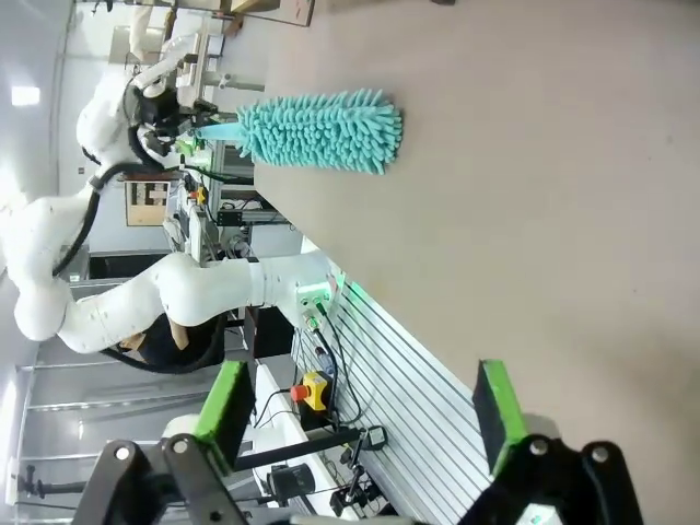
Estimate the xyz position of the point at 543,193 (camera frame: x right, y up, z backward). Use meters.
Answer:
(0.168, 0.067, -0.313)

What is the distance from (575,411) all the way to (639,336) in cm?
9.1

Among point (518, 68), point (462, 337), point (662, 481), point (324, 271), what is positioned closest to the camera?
point (662, 481)

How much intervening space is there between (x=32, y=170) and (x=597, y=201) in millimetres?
5808

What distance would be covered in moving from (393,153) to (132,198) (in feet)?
9.56

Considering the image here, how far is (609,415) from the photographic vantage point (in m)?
0.26

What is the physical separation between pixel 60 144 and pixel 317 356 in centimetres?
575.4

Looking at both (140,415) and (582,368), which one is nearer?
(582,368)

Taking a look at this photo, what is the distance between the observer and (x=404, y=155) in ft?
1.56

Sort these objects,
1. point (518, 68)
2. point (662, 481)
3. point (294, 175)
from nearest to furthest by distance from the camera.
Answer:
point (662, 481), point (518, 68), point (294, 175)

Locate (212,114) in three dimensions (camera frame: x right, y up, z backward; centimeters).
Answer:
(-26.3, 29.7, -68.4)

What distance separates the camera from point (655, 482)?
213 millimetres

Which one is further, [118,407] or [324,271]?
[118,407]

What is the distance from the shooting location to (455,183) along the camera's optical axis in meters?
0.41

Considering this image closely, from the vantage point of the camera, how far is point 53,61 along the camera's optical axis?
370.0 centimetres

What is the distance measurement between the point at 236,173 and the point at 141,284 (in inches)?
60.05

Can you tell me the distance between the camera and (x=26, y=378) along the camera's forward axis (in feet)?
9.61

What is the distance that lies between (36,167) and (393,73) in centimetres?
559.7

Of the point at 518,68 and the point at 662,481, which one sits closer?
the point at 662,481

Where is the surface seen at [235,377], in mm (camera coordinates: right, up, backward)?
(-38, -36, -124)

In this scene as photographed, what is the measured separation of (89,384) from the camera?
3216 millimetres

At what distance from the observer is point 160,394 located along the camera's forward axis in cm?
345.0

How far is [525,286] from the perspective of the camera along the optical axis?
0.34 meters
